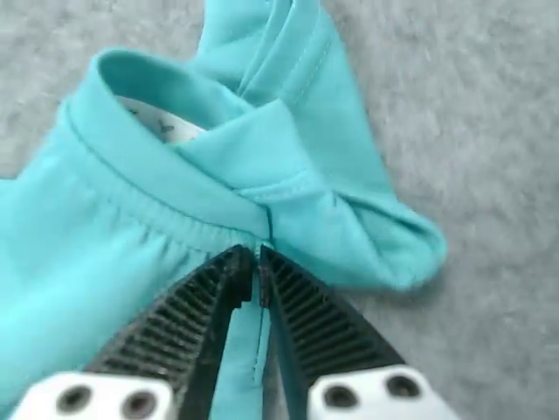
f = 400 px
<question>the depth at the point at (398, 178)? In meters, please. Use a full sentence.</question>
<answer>The point at (398, 178) is at a depth of 0.147 m.</answer>
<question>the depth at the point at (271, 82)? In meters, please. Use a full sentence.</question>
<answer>The point at (271, 82) is at a depth of 0.142 m.</answer>
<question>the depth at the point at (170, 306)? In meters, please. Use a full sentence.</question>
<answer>The point at (170, 306) is at a depth of 0.100 m.</answer>
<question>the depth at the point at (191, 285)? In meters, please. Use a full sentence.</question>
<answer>The point at (191, 285) is at a depth of 0.109 m.</answer>
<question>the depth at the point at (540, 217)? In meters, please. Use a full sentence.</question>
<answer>The point at (540, 217) is at a depth of 0.142 m.</answer>
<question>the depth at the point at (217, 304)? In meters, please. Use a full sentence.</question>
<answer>The point at (217, 304) is at a depth of 0.104 m.</answer>
